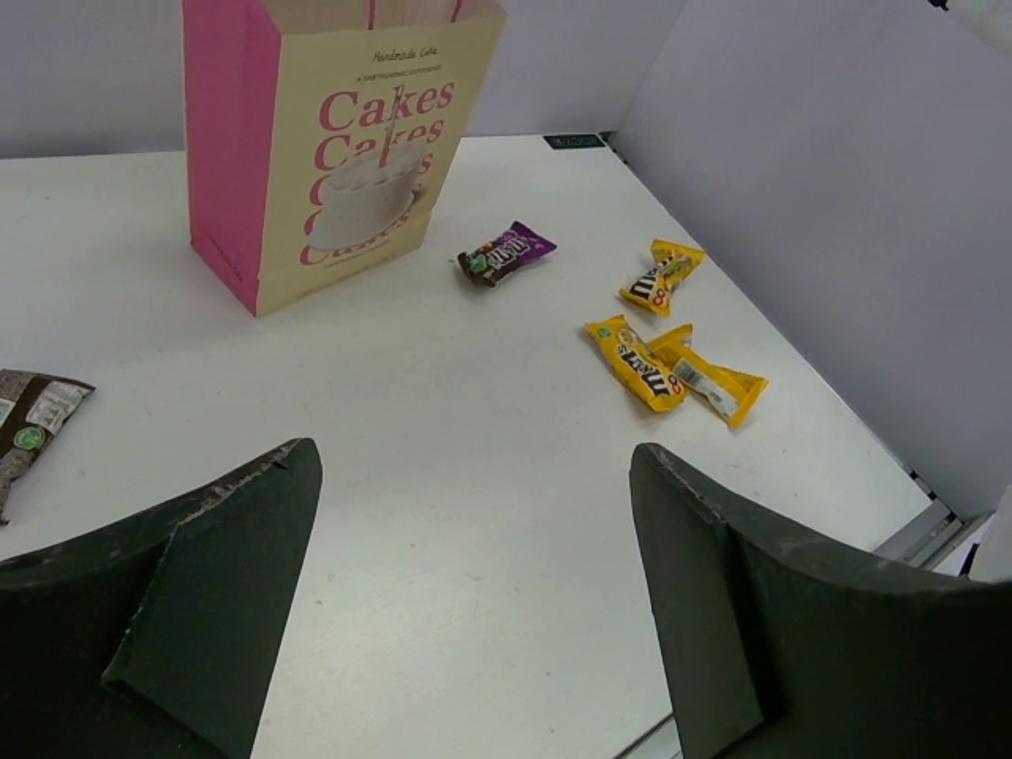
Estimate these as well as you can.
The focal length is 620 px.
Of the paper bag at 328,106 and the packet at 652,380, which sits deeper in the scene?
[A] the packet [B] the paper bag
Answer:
A
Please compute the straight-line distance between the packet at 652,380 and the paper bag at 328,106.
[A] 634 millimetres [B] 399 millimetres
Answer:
B
